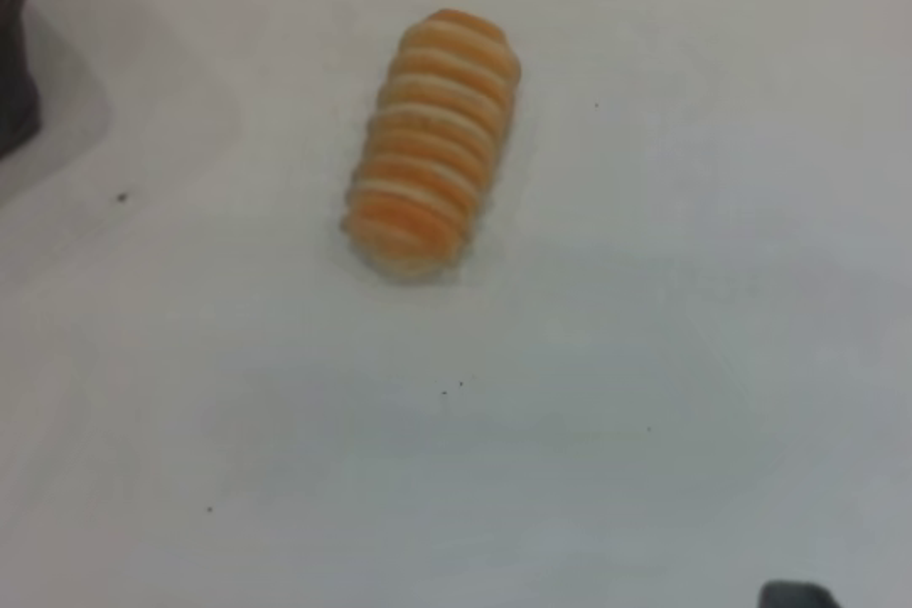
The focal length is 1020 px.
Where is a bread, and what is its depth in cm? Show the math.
Position in the image: (440, 123)
Edge pixels: (369, 124), (497, 166)
Span in the image = √((497 − 369)² + (166 − 124)²) = 135 px
True span ≈ 6.4 cm
Depth = focal length × true span ÷ span in the image = 1020 × 6.4 ÷ 135 = 48.4 cm
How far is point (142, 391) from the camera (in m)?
0.465
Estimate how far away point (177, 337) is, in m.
0.478
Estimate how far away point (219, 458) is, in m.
0.452
